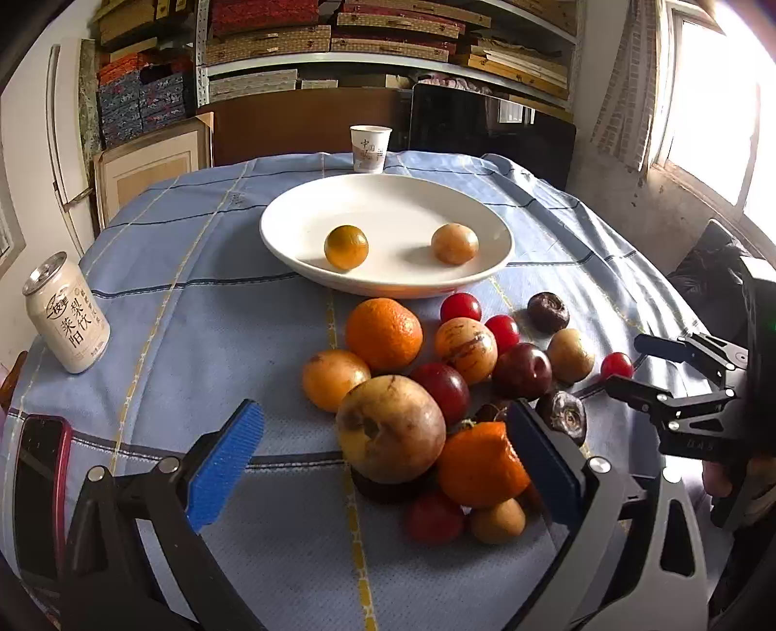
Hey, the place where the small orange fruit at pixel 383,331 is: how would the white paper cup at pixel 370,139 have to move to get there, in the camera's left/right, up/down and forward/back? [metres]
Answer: right 0.023 metres, then down 0.309 metres, then back 0.269 metres
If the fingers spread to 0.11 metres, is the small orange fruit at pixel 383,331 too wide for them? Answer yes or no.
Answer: no
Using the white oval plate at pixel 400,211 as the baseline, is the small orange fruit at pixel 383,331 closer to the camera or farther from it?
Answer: closer
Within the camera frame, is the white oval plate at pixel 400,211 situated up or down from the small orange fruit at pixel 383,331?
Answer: up
